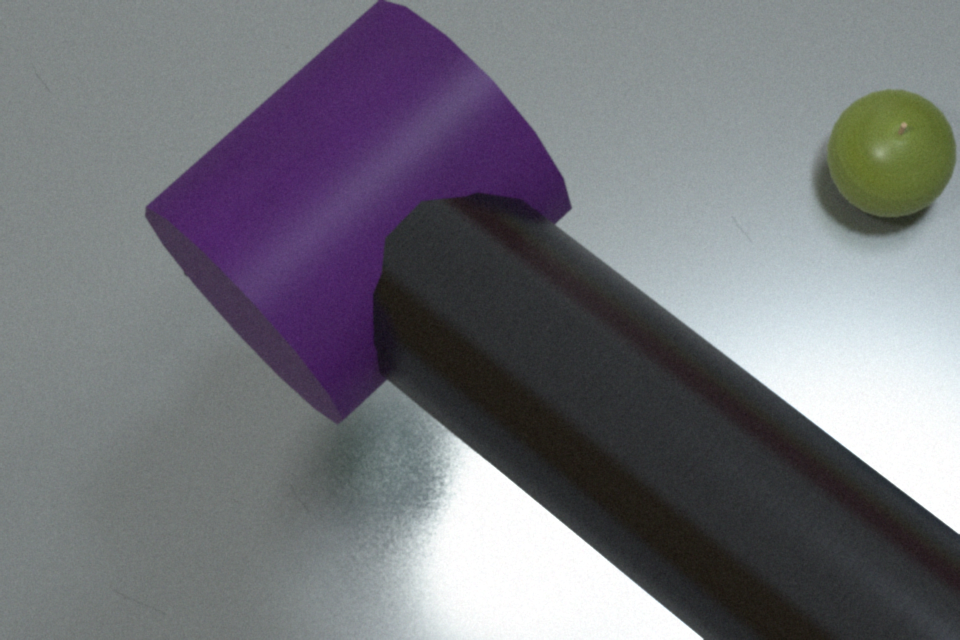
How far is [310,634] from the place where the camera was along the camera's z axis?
1107 millimetres

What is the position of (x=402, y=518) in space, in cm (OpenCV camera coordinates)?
(-3.6, 9.3, 112.2)

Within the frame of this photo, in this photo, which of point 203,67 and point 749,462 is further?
point 203,67

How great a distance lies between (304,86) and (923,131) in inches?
20.00

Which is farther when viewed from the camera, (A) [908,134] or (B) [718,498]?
(A) [908,134]

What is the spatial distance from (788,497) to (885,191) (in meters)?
0.530

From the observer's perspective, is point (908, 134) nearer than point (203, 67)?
Yes

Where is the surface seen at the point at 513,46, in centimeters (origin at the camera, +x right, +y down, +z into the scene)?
(1.7, -13.6, 118.6)

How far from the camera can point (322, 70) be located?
67.6cm

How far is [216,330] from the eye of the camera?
3.766 ft

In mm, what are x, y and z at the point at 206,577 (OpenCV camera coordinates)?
(-128, 120, 1115)

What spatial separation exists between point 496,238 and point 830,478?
0.113 metres

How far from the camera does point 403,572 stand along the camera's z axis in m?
1.114

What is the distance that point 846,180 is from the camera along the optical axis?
112.5cm

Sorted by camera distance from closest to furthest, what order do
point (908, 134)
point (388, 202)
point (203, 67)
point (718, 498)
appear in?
point (718, 498) → point (388, 202) → point (908, 134) → point (203, 67)

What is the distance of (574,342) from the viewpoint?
634 millimetres

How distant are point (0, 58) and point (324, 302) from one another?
586 mm

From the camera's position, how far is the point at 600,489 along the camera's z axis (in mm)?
627

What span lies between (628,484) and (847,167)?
529mm

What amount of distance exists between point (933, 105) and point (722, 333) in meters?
0.147

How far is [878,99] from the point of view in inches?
44.23

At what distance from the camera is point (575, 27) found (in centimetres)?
118.9

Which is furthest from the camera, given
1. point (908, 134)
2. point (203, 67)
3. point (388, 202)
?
point (203, 67)
